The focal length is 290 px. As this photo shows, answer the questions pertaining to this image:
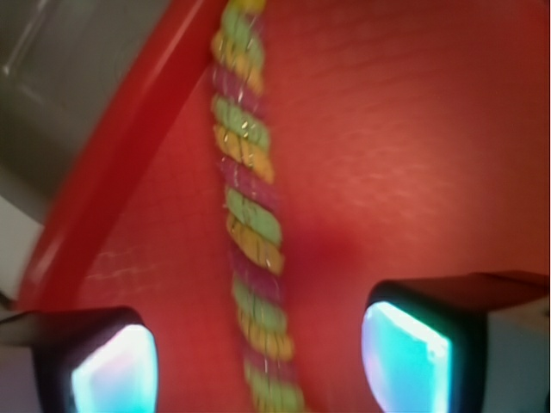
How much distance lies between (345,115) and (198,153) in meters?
0.053

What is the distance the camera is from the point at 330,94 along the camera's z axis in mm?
96

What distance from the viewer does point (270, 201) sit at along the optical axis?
96 mm

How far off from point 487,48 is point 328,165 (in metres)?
0.071

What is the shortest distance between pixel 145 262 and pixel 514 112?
0.473 ft

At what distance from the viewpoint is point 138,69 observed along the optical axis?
3.47 inches

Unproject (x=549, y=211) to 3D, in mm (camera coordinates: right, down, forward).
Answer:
(107, 0, 94)

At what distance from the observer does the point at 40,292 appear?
0.313 feet

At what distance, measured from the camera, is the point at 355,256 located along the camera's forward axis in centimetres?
10.0

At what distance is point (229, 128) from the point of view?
0.091 metres

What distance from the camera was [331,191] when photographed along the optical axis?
98 millimetres

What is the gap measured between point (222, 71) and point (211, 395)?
118 millimetres

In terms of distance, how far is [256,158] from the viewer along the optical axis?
0.303 ft

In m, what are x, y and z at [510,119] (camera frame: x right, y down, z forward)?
(0.088, -0.032, 0.092)

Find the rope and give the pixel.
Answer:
[249,215]
